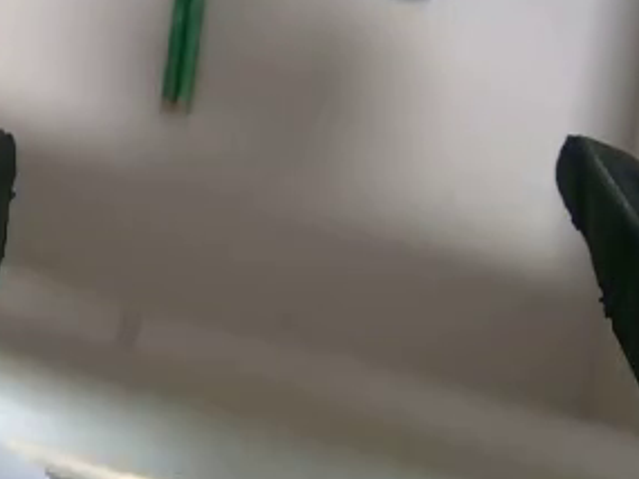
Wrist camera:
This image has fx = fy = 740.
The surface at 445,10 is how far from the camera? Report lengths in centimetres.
Somewhere near 37.3 centimetres.

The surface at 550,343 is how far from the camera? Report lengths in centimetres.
Somewhere near 35.2 centimetres.

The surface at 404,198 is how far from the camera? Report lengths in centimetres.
Somewhere near 36.0 centimetres.

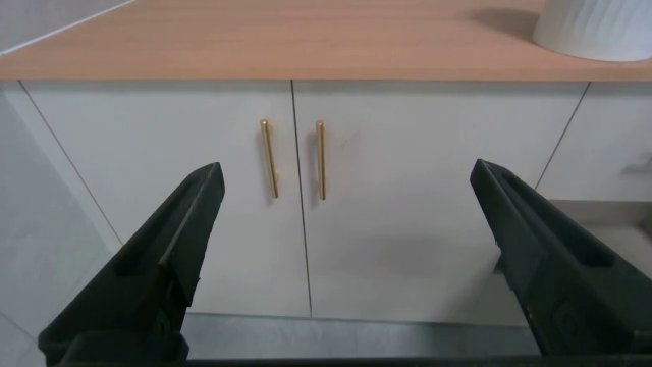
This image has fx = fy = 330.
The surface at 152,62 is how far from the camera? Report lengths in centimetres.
Somewhere near 43.8 centimetres.

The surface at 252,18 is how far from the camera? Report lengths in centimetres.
Somewhere near 62.6 centimetres.

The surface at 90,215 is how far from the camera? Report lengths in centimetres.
Somewhere near 61.0 centimetres.

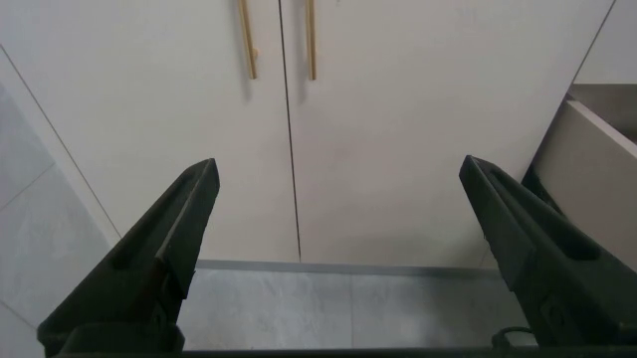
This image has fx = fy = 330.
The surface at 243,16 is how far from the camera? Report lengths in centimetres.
Somewhere near 37.3 centimetres.

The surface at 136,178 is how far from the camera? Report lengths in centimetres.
Somewhere near 57.3 centimetres.

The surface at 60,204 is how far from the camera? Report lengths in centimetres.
Somewhere near 57.1 centimetres.

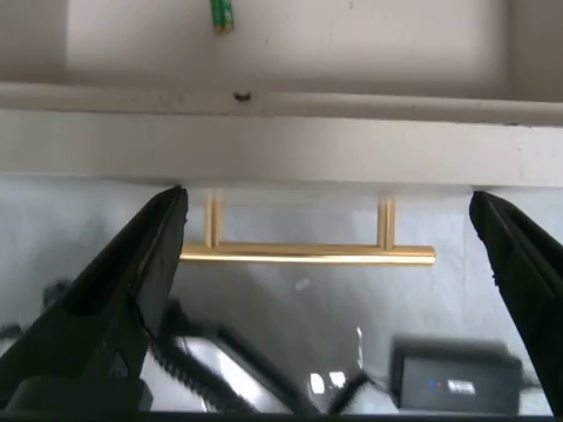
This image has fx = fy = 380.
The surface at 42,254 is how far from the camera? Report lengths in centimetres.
Somewhere near 66.7 centimetres.

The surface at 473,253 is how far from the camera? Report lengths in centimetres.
Somewhere near 63.0 centimetres.

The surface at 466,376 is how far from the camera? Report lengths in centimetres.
Somewhere near 63.4 centimetres.

